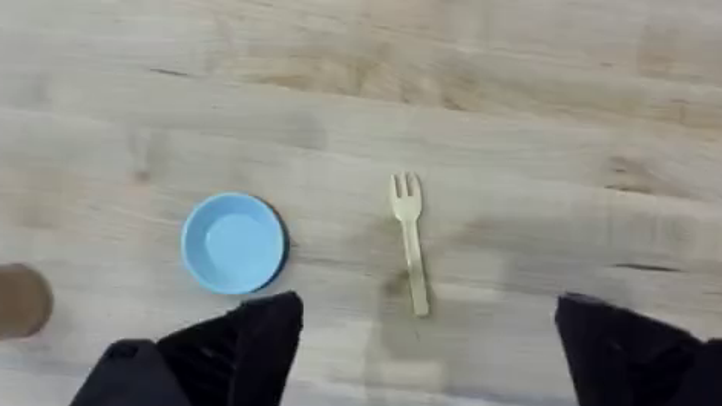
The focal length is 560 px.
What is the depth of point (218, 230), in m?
0.437
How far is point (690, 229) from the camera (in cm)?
44.4
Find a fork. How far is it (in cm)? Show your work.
Position in the image: (411, 241)
Edges: (404, 172), (414, 312)
Apparent size = √((414 − 404)² + (312 − 172)²) = 140 px
Real size ≈ 11.0 cm
Distance from the camera = focal length × real size / apparent size = 560 × 11.0 / 140 = 44.0 cm
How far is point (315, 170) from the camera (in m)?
0.441
